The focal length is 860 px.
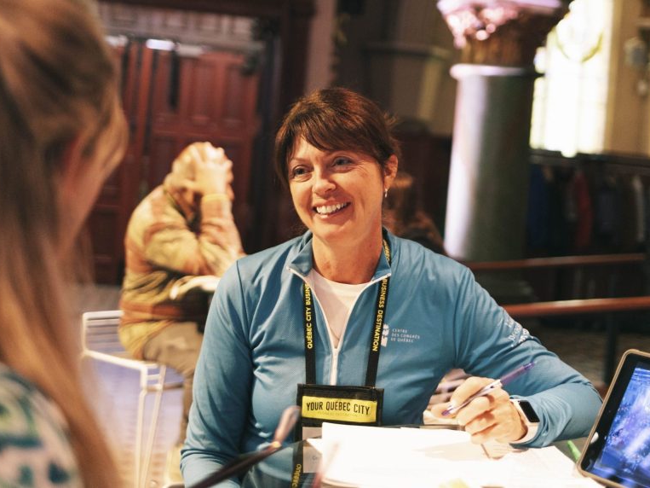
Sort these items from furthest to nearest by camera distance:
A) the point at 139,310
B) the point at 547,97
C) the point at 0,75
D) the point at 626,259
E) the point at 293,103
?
the point at 547,97, the point at 626,259, the point at 139,310, the point at 293,103, the point at 0,75

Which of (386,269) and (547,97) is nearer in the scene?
(386,269)

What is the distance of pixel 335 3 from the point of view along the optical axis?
807 cm

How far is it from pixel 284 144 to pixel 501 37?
5379 mm

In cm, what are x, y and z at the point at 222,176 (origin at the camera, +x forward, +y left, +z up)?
(407, 48, 32)

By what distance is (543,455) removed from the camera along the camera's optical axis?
171 cm

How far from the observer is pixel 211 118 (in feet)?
35.0

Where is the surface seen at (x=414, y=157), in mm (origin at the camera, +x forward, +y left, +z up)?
(9662, -998, 966)

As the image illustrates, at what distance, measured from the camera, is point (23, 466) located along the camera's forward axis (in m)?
0.66

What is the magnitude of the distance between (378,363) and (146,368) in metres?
2.05

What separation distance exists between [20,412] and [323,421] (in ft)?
3.96

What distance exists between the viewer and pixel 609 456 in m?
1.46

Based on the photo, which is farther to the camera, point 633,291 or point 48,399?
point 633,291

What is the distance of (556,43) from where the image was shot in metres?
11.4

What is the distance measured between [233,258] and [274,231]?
449cm

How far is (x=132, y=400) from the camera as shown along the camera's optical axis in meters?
5.40

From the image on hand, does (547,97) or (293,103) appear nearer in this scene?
(293,103)

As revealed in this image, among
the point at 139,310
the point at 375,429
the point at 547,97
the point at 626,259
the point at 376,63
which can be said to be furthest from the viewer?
the point at 547,97

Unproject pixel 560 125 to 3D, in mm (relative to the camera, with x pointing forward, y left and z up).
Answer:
(11696, -3162, 1588)

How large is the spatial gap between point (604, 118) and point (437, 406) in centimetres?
1069

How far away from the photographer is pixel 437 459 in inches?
63.1

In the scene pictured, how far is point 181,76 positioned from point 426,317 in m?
9.15

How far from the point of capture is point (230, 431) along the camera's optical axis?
75.0 inches
